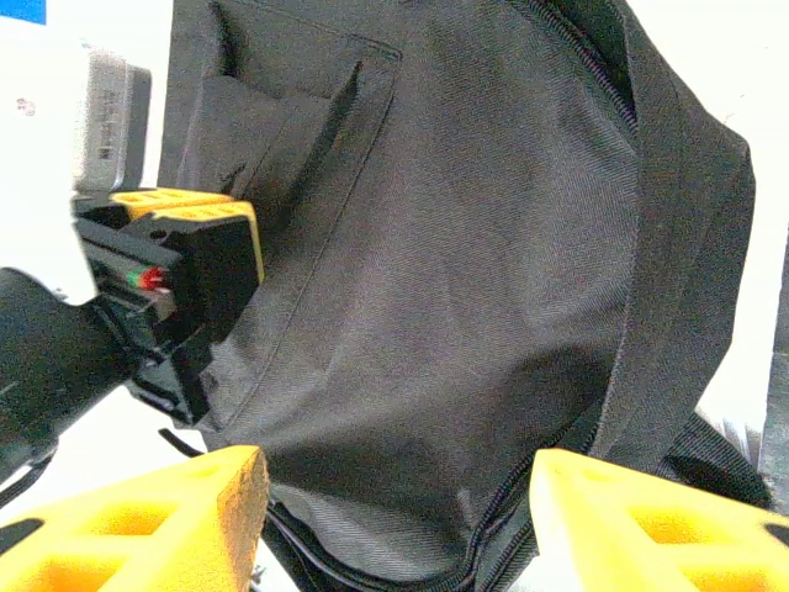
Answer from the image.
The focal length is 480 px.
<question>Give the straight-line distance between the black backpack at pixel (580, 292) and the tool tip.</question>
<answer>14.2 cm</answer>
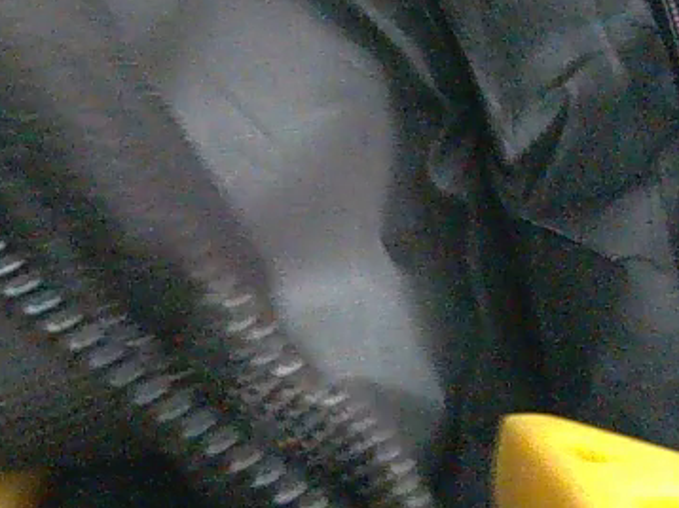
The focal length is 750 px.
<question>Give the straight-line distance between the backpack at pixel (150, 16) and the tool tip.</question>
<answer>14.7 cm</answer>
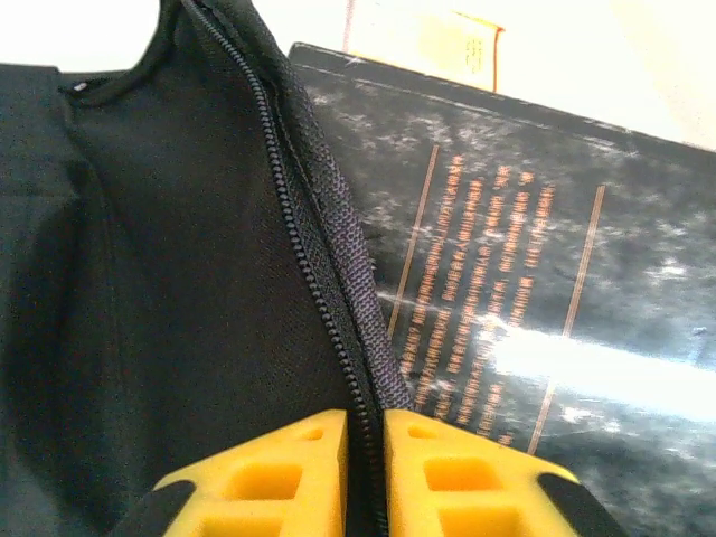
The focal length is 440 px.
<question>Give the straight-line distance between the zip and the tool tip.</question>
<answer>0.5 cm</answer>
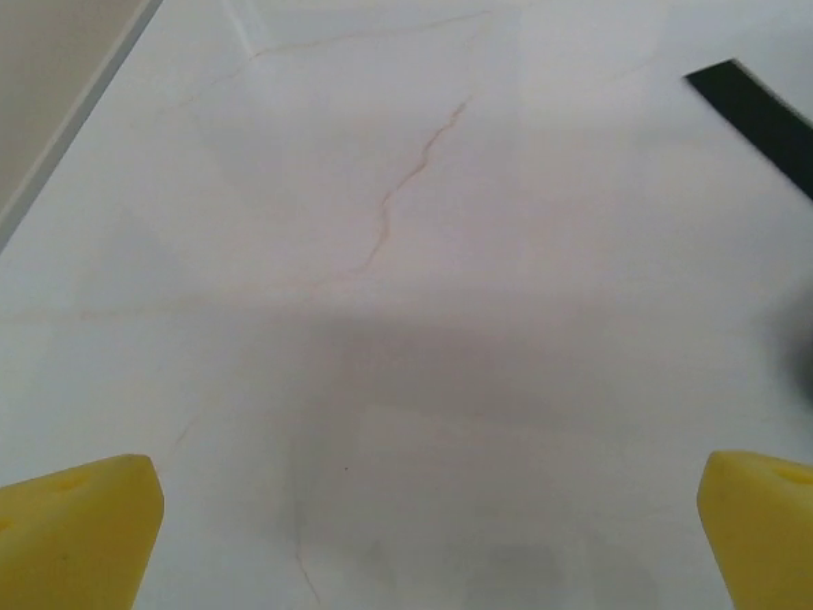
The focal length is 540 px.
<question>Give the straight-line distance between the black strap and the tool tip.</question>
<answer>21.3 cm</answer>
